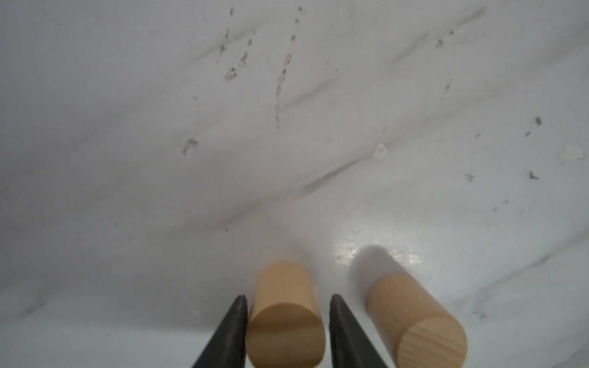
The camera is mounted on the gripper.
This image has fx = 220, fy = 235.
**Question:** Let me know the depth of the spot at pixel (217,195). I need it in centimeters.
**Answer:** 10.3 cm

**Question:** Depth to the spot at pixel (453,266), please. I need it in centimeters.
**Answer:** 11.6 cm

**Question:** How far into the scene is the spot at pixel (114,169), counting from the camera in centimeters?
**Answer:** 9.9 cm

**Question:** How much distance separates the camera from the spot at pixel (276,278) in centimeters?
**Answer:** 9.6 cm

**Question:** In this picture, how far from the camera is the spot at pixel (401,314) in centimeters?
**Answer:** 9.2 cm

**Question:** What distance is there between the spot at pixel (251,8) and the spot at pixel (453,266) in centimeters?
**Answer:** 14.9 cm

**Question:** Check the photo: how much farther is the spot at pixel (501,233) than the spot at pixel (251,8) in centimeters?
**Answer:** 2.1 cm

